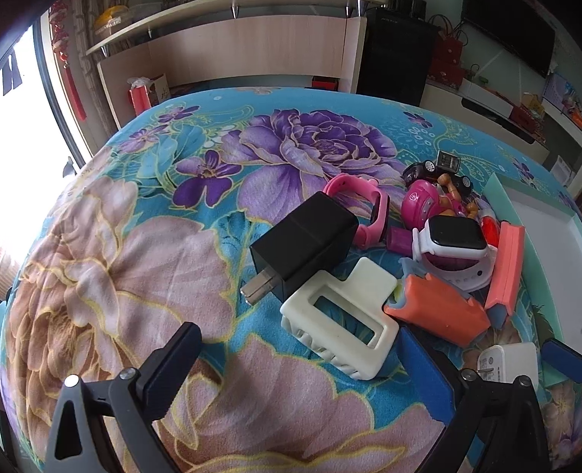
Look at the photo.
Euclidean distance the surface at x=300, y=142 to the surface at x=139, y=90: 119.5cm.
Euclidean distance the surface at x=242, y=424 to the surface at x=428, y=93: 146.0cm.
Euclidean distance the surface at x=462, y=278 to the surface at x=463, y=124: 37.3cm.
